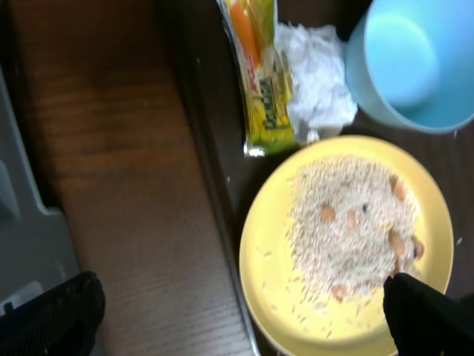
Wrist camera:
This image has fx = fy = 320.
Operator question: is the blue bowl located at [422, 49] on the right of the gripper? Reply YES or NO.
YES
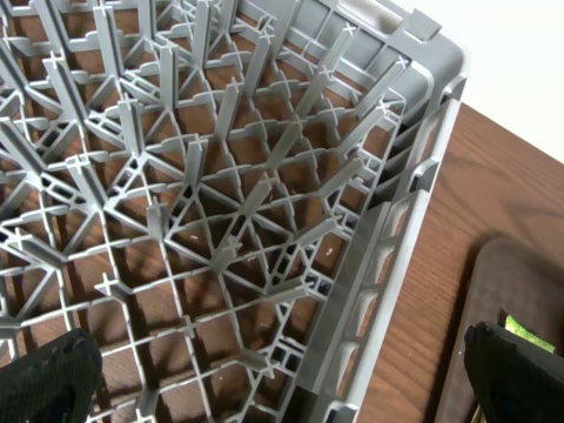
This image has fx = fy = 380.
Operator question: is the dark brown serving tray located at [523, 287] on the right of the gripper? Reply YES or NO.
YES
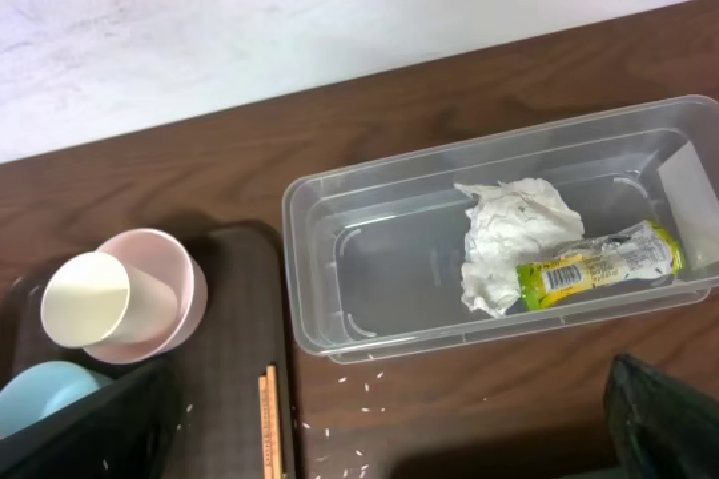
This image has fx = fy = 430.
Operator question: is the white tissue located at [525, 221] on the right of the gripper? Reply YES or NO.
YES
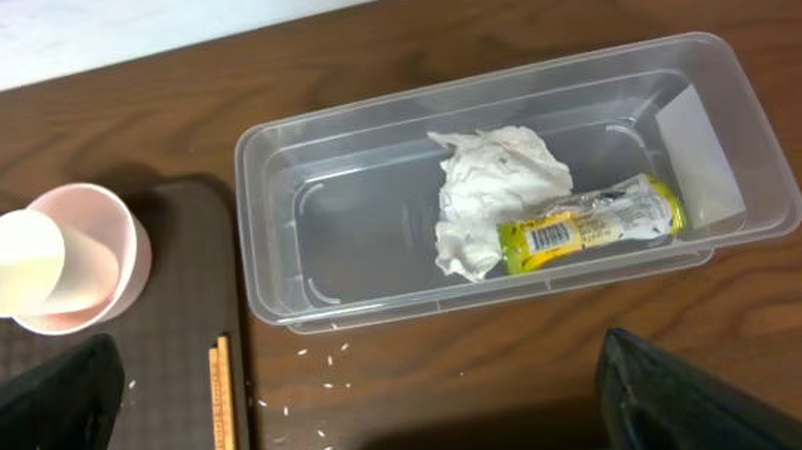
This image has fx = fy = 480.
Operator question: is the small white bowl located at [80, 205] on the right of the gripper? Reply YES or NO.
NO
